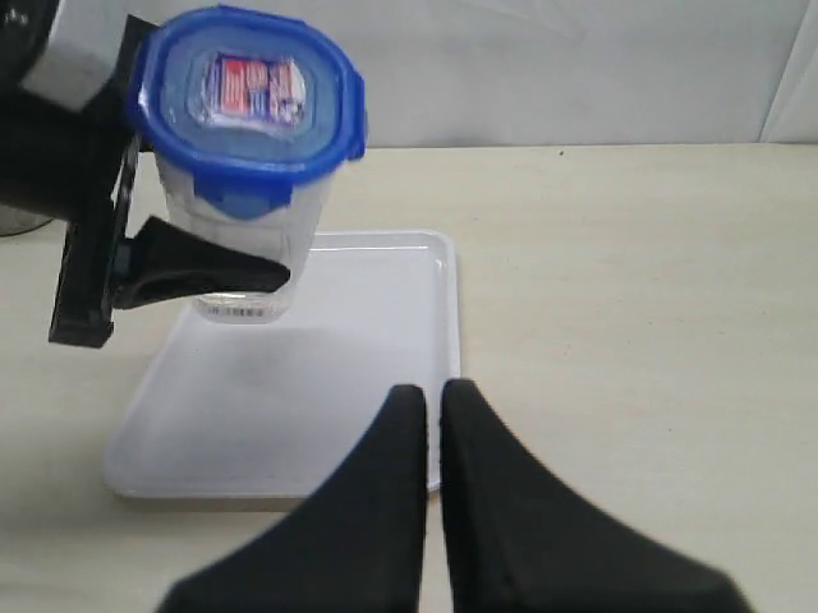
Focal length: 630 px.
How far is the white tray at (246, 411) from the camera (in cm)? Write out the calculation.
True span ≈ 19.9 cm
Edges: (148, 371), (459, 361)
Span in pixels = √((459 - 148)² + (371 - 361)²) = 311 px
Depth = focal length × true span / span in pixels = 630 × 19.9 / 311 = 40.3 cm
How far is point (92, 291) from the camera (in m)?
0.242
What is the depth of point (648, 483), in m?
0.330
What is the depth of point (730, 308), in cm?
44.9
